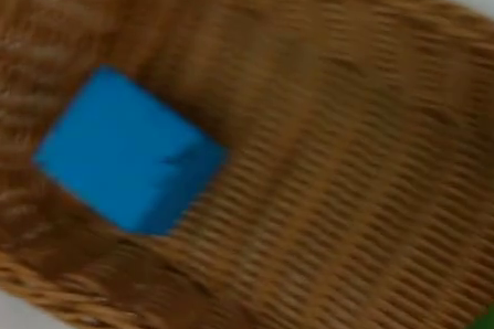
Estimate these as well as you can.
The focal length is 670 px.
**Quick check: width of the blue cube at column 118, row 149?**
0.066m

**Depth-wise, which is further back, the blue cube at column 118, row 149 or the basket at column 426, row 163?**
The basket

